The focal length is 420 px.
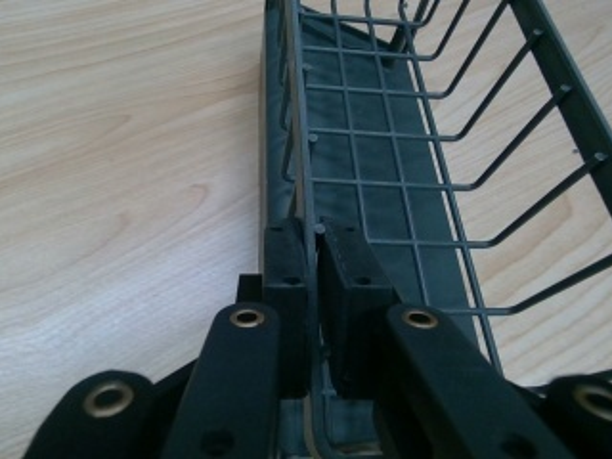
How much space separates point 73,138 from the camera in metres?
0.213

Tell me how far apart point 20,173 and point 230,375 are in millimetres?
201

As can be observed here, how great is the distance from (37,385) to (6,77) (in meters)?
0.179

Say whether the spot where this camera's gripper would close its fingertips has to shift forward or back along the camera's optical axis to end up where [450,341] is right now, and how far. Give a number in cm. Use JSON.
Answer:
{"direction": "back", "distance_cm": 4.7}

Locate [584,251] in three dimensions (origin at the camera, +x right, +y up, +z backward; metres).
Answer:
(0.150, -0.012, -0.239)

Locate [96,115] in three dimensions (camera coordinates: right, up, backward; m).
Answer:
(-0.118, 0.064, -0.223)

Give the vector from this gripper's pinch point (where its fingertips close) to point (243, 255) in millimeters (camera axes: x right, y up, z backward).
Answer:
(-30, -5, -86)

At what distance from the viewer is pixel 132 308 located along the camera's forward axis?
178mm

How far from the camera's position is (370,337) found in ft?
0.263

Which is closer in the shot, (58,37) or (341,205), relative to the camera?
(341,205)

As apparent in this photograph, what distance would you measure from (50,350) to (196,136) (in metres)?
0.130

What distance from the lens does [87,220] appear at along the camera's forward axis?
0.632 ft

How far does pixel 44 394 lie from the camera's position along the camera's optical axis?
6.11 inches

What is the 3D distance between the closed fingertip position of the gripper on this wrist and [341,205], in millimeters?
98

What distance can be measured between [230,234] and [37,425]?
11.3 cm

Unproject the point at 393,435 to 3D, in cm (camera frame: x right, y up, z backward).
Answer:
(1.4, -3.4, -7.0)

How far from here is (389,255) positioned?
198 mm

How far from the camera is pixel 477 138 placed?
27.0 centimetres

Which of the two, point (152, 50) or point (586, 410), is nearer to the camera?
point (586, 410)

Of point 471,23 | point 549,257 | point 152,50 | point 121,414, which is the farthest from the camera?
point 471,23

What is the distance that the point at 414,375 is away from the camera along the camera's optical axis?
0.062 meters

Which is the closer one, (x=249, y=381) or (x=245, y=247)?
(x=249, y=381)

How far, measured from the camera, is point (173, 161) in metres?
0.218

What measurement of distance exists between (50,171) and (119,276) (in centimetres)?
7.1

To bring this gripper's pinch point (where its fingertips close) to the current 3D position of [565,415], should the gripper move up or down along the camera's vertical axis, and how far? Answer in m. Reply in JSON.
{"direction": "down", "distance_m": 0.017}

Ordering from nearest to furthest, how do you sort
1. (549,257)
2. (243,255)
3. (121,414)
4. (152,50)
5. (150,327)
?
(121,414) → (150,327) → (243,255) → (549,257) → (152,50)

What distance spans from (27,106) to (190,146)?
0.095 m
